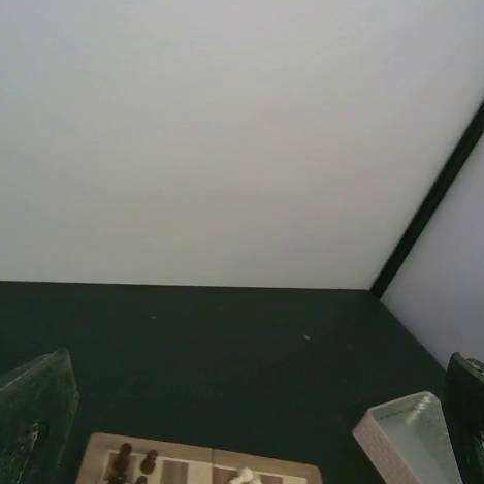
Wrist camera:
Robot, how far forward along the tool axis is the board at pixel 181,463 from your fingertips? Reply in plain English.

Looks like 230 millimetres.

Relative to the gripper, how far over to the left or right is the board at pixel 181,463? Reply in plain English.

It's 91 millimetres to the left.

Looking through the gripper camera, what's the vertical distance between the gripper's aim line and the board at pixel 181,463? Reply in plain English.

359 millimetres down in the wrist view.

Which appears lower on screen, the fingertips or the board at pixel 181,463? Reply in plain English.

The board at pixel 181,463 is lower in the picture.

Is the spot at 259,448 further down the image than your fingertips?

Yes.

